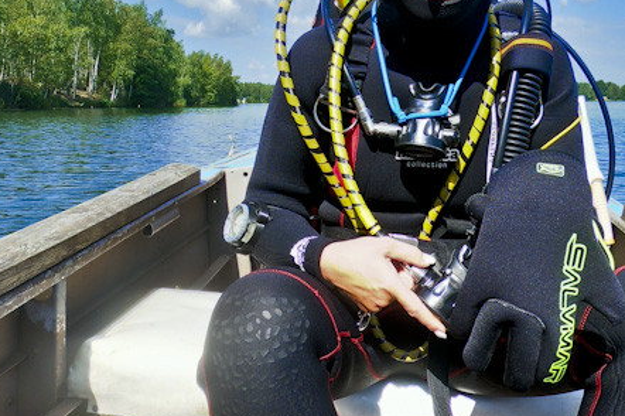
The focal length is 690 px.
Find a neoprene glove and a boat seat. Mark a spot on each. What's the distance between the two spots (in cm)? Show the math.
Neoprene glove: pixel (533, 269), depth ≈ 66.5 cm
Boat seat: pixel (374, 413), depth ≈ 93.0 cm
Difference in the image plane ≈ 27.8 cm
Depth difference = 93.0 − 66.5 = 26.5 cm
Straight-line distance = √(difference in the image plane² + depth difference²) = √(27.8² + 26.5²) = 38.4 cm
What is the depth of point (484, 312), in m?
0.673
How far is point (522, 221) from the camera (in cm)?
67.3
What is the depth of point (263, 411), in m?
0.670
